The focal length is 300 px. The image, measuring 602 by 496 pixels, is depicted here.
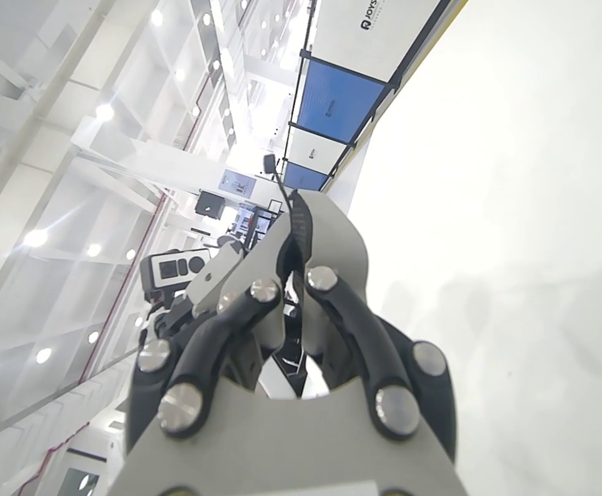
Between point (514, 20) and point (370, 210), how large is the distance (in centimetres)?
29.5

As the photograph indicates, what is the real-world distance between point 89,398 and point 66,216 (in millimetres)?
4724

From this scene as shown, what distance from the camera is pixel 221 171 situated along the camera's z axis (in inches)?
210.16

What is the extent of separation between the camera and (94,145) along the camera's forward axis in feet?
14.857

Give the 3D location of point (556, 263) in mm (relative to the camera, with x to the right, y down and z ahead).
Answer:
(136, 7, 153)

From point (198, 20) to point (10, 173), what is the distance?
16.887 feet

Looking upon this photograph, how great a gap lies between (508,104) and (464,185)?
0.070 m

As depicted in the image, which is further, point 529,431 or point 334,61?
point 334,61

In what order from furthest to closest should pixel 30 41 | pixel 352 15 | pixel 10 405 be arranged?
pixel 10 405
pixel 30 41
pixel 352 15

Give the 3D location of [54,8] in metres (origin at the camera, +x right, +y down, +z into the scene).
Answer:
(-3.895, -3.785, 3.935)

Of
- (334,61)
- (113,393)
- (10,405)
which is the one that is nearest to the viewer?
(334,61)

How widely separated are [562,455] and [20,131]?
6.281 metres

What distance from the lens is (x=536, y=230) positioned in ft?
0.553

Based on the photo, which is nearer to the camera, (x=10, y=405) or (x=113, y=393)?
(x=10, y=405)

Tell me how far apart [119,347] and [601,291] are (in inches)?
383.15

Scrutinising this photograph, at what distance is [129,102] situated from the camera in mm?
5439

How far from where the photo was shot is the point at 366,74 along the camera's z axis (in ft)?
8.210

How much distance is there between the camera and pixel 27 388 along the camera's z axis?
5914 millimetres

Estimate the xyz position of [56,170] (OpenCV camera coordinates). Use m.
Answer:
(-3.952, -1.279, 4.362)

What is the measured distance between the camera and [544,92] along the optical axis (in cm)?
18.5

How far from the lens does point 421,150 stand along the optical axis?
353 millimetres

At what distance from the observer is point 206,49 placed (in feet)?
21.187

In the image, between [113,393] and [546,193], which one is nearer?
[546,193]
